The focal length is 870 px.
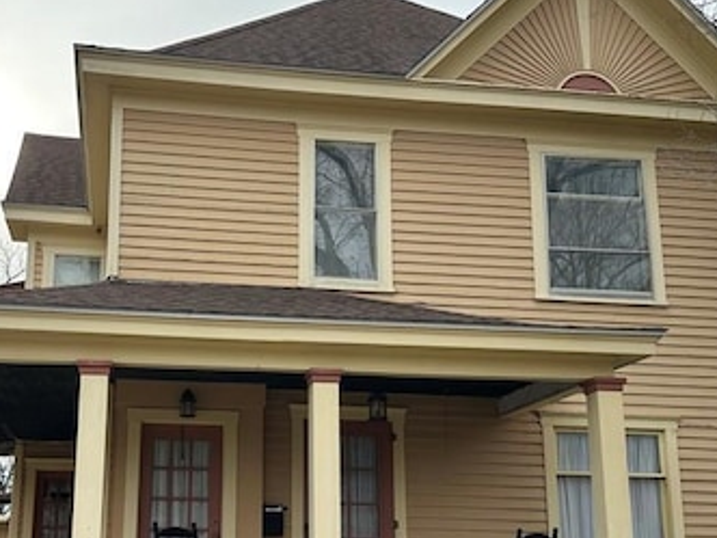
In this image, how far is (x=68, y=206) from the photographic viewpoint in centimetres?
1040

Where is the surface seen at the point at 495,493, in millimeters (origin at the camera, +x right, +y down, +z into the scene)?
(1227, 2028, 7814)

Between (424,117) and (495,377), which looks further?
(424,117)

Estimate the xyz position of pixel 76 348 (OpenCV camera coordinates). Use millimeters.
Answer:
(-1906, 534, 5687)

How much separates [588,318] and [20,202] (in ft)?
21.9

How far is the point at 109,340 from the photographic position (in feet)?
18.7

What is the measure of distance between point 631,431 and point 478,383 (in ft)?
5.48

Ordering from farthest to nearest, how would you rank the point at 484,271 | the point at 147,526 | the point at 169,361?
the point at 484,271, the point at 147,526, the point at 169,361

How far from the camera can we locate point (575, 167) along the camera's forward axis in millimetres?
8902

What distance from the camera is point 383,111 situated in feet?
27.8

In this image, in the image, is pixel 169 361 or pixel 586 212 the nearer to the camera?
pixel 169 361

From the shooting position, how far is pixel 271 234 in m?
7.92

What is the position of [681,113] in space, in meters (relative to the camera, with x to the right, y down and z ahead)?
(3.05, -1.45, 8.92)

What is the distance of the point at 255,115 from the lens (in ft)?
26.8

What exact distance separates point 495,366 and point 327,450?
1.42 m

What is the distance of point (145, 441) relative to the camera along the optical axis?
721cm

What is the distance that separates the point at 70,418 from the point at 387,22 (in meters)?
5.66

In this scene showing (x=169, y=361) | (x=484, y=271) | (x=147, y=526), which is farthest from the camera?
(x=484, y=271)

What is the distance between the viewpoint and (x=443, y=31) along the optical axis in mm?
10396

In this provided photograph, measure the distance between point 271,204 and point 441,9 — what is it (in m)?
5.17

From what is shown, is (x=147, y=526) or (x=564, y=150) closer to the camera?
(x=147, y=526)

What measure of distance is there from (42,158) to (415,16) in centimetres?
542

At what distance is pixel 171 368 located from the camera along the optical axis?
6.02m
